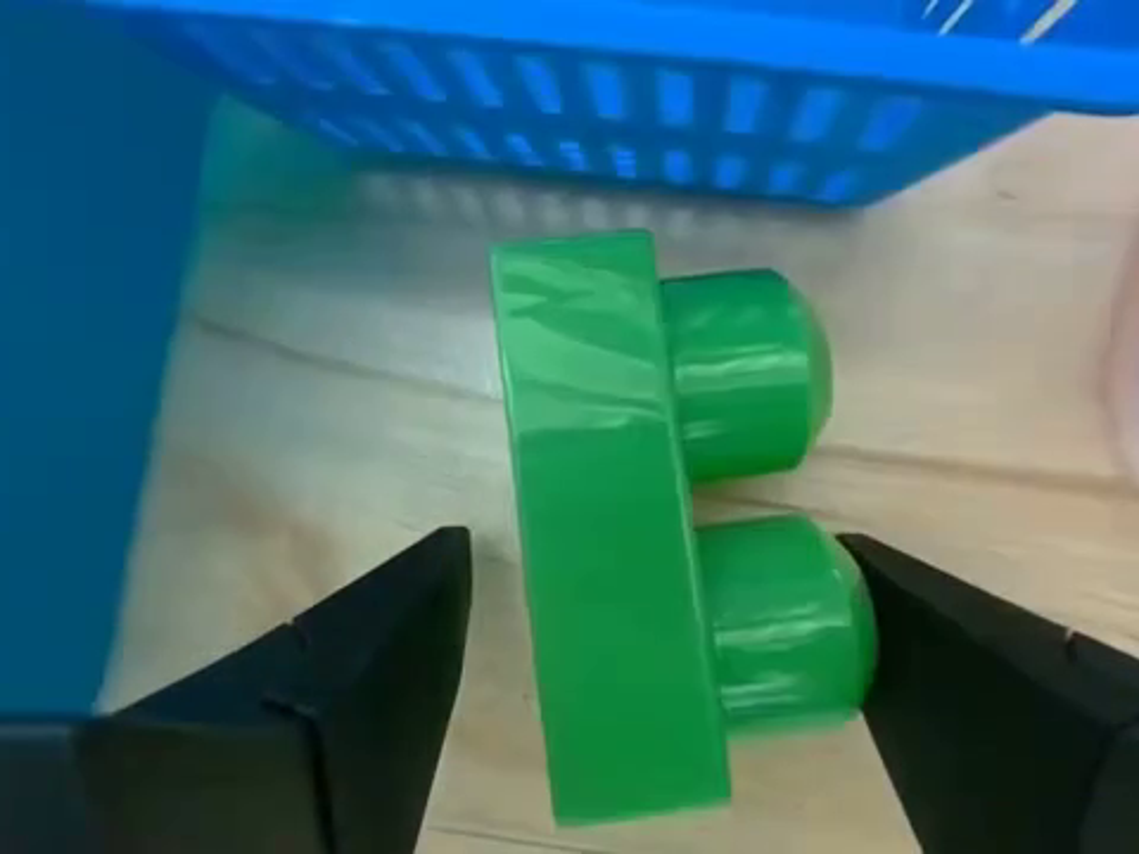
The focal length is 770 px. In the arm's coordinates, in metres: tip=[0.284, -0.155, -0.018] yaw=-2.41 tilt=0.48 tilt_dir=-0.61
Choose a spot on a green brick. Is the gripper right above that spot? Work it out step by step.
Green brick: pixel (648, 546)
Spot straight below the gripper: (655, 559)
Gap right in the image ≈ 0.000 m
Gap up in the image ≈ 0.003 m
Image right, in the arm's axes = (cos(yaw), sin(yaw)) = (cos(-2.41), sin(-2.41)) = (-0.744, -0.668)
Image up, in the arm's axes = (-sin(yaw), cos(yaw)) = (0.668, -0.744)
Move = gap right × image right + gap up × image up = 0.000 × (-0.744, -0.668) + 0.003 × (0.668, -0.744) = (0.002, -0.002) m
Goal = tip + move = (0.284, -0.155) + (0.002, -0.002) = (0.286, -0.157) m
Length of the move = √(0.002² + (-0.002)²) = 0.003 m
Lined up (within 0.02 m)? 0.003 < 0.02, so yes
